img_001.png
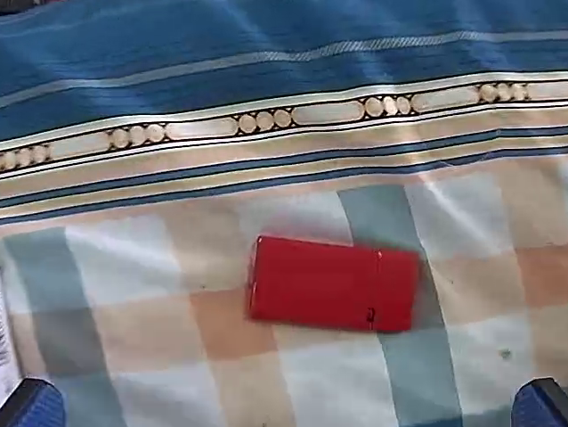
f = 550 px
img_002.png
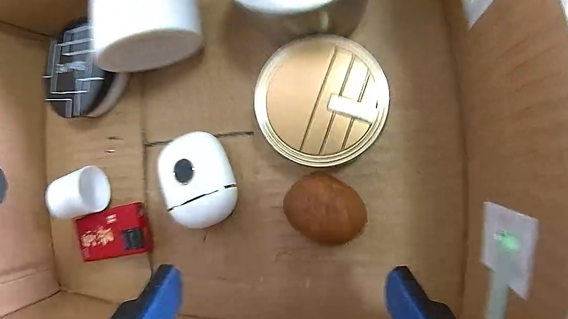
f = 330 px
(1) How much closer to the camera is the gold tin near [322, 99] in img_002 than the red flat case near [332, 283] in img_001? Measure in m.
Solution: 0.081 m
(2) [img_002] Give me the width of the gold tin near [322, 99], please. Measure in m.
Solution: 0.061 m
